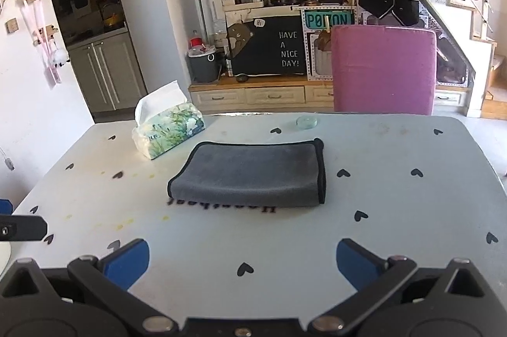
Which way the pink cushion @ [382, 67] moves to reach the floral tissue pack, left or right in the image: left.
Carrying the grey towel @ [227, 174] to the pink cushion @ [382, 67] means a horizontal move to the right in the frame.
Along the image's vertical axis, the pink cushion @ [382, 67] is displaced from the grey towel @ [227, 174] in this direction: up.
